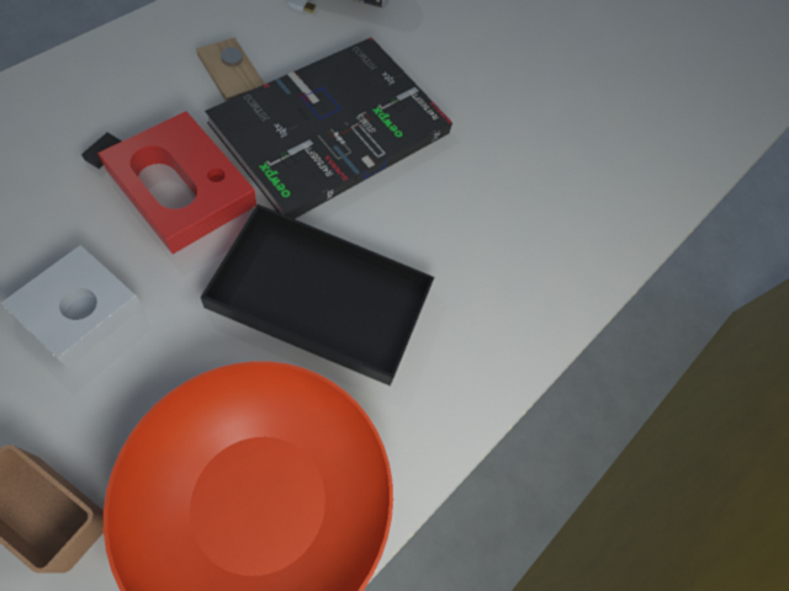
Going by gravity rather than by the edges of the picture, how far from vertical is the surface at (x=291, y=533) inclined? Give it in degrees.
90°.
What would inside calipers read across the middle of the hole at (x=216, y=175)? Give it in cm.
1.7 centimeters.
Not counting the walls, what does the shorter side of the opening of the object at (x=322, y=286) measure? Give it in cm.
10.6 centimeters.
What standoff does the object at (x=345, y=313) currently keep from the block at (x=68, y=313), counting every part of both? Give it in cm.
5.4 centimeters.
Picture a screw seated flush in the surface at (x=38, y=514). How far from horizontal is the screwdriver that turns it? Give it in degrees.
90°.
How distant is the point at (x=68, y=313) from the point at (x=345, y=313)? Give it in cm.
24.7 centimeters.
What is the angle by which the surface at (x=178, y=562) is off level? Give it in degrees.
34°.
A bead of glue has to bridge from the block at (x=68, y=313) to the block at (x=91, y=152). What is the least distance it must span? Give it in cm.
10.1 centimeters.
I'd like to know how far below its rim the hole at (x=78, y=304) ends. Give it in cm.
1.8 centimeters.
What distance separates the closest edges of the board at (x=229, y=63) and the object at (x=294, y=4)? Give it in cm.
9.1 centimeters.
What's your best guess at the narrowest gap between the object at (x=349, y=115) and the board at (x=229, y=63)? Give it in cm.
0.5 centimeters.
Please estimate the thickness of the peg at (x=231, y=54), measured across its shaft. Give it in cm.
2.4 centimeters.
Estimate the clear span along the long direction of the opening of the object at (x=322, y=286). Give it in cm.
18.3 centimeters.
